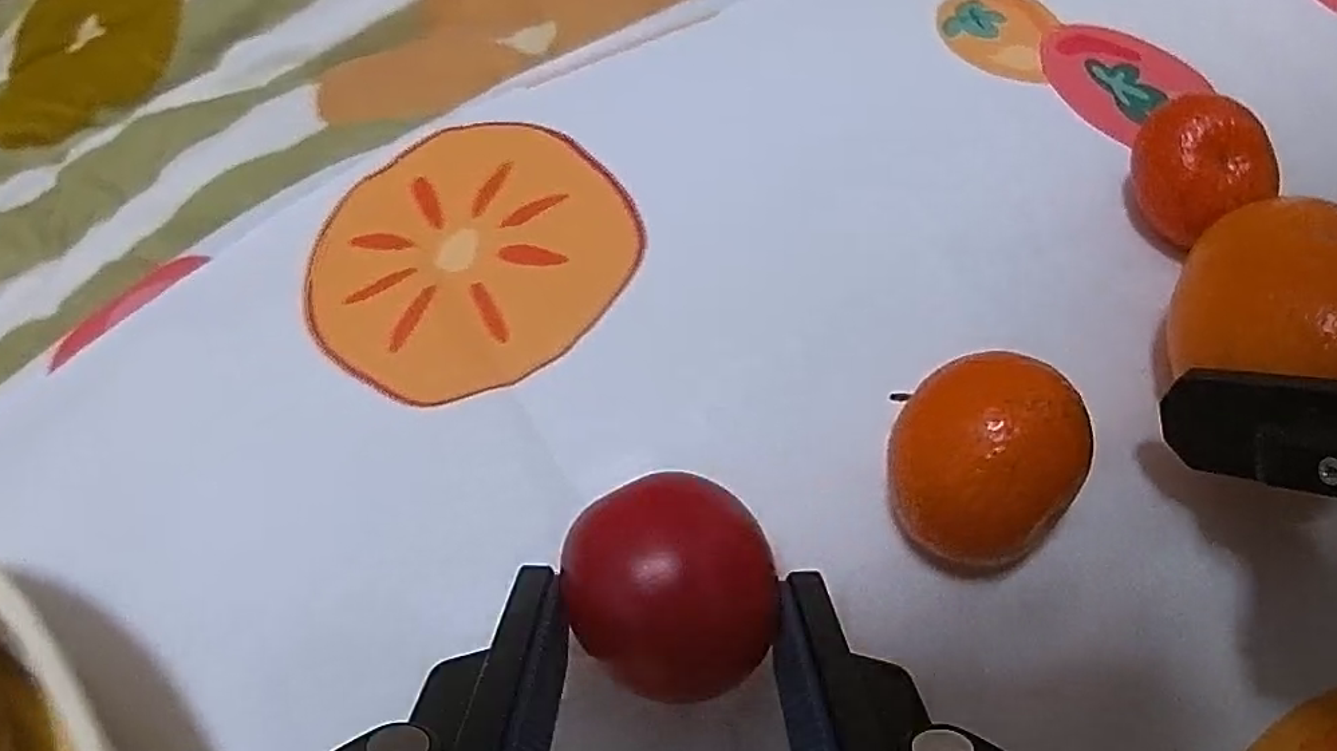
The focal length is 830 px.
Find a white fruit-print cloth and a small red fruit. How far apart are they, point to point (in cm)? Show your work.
White fruit-print cloth: at (812, 261), depth ≈ 17.9 cm
Small red fruit: at (671, 585), depth ≈ 10.7 cm
Gap across the image ≈ 6.2 cm
Depth gap = 17.9 - 10.7 = 7.2 cm
Straight-line distance = sqrt(gap across the image^2 + depth gap^2) = sqrt(6.2^2 + 7.2^2) = 9.5 cm
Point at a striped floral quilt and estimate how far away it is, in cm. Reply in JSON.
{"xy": [209, 7], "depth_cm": 54.2}
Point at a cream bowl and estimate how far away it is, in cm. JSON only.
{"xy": [38, 643], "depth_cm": 11.0}
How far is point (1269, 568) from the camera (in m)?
0.132
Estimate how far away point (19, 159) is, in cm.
53.3
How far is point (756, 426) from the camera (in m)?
0.159
